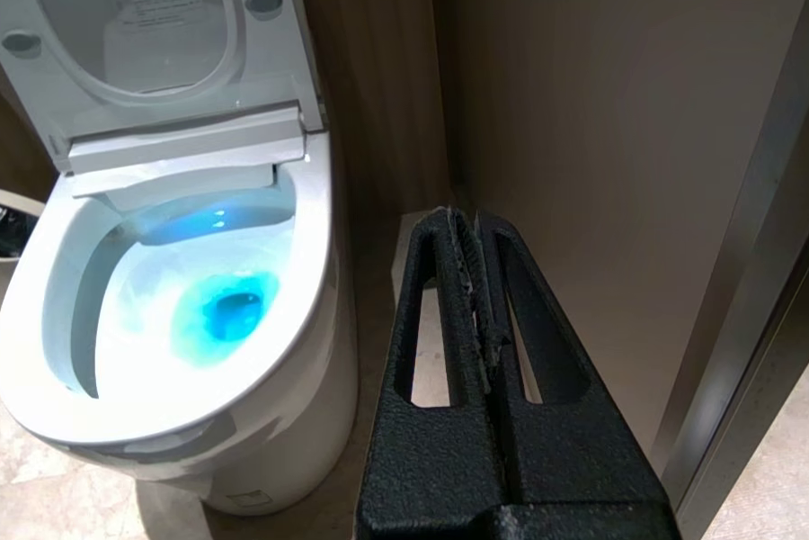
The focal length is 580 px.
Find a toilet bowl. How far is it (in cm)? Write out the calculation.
Position in the image: (176, 187)
Opposite edges: (35, 227), (332, 191)
Apparent span = √((332 - 35)² + (227 - 191)²) = 299 px
Actual span ≈ 38.2 cm
Depth = focal length × actual span / apparent span = 580 × 38.2 / 299 = 74.1 cm
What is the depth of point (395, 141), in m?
1.203
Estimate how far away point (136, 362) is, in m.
0.747
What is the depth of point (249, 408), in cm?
56.0
